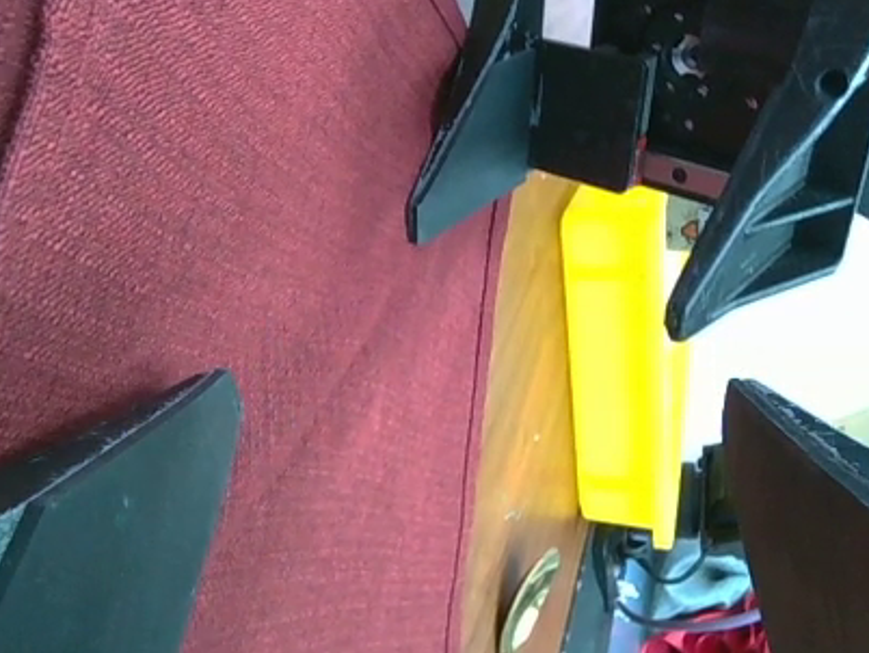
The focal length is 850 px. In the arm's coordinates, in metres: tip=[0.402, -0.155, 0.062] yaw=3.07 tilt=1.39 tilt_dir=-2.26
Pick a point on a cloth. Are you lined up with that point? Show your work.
Cloth: pixel (145, 176)
Spot straight below the gripper: (215, 385)
Offset right in the image ≈ -0.026 m
Offset up in the image ≈ 0.036 m
Image right, in the arm's axes = (cos(yaw), sin(yaw)) = (cos(3.07), sin(3.07)) = (-0.997, 0.072)
Image up, in the arm's axes = (-sin(yaw), cos(yaw)) = (-0.072, -0.997)
Move = offset right * image right + offset up * image up = -0.026 * (-0.997, 0.072) + 0.036 * (-0.072, -0.997) = (0.023, -0.038) m
Target = tip + move = (0.402, -0.155) + (0.023, -0.038) = (0.425, -0.193) m
Distance to move = sqrt(0.023^2 + (-0.038)^2) = 0.044 m
Lined up (within 0.02 m)? 0.044 >= 0.02, so no
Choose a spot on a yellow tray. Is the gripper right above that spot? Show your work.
Yellow tray: pixel (630, 370)
Spot straight below the gripper: (215, 385)
Offset right in the image ≈ 0.374 m
Offset up in the image ≈ -0.014 m
Image right, in the arm's axes = (cos(yaw), sin(yaw)) = (cos(3.07), sin(3.07)) = (-0.997, 0.072)
Image up, in the arm's axes = (-sin(yaw), cos(yaw)) = (-0.072, -0.997)
Move = offset right * image right + offset up * image up = 0.374 * (-0.997, 0.072) + (-0.014) * (-0.072, -0.997) = (-0.372, 0.041) m
Target = tip + move = (0.402, -0.155) + (-0.372, 0.041) = (0.030, -0.114) m
Distance to move = sqrt((-0.372)^2 + 0.041^2) = 0.374 m
Lined up (within 0.02 m)? 0.374 >= 0.02, so no
